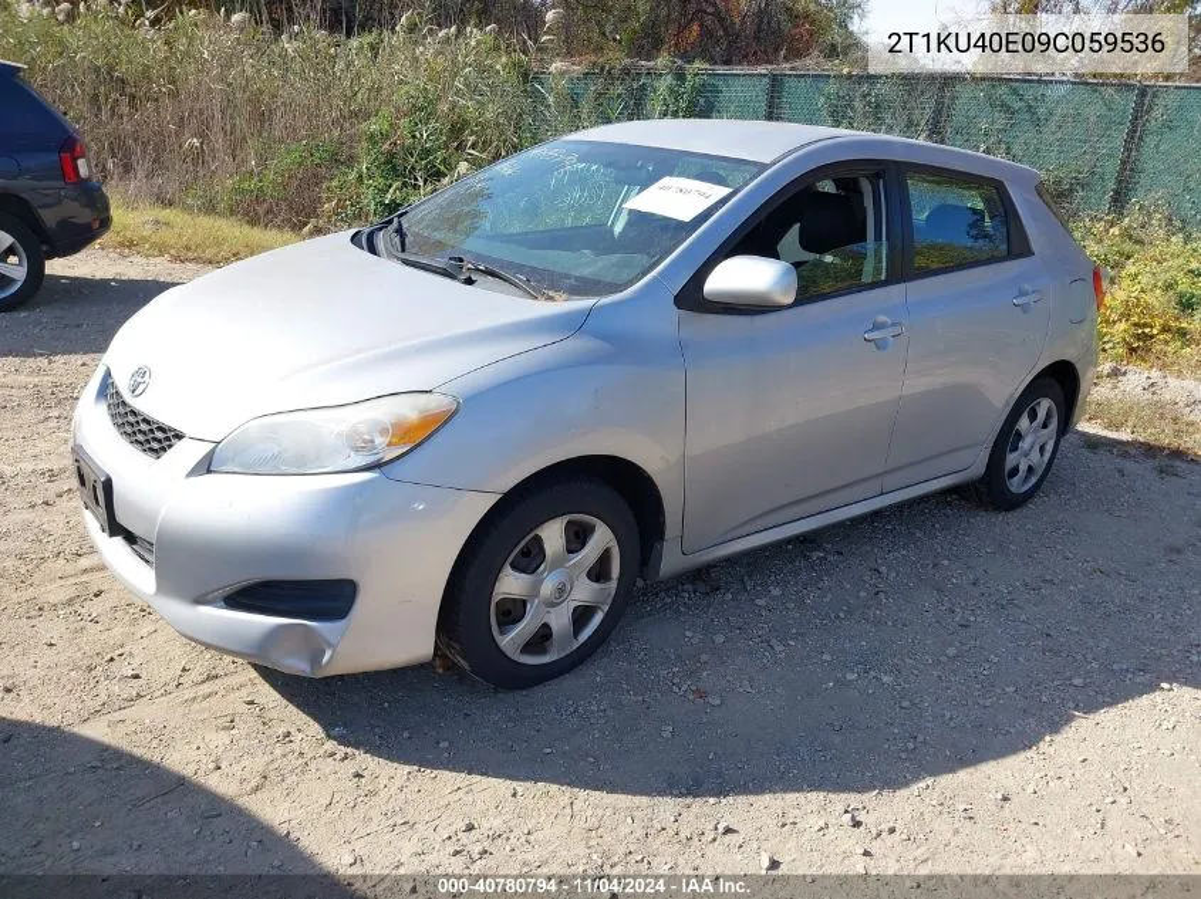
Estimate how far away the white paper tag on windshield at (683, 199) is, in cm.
396.9
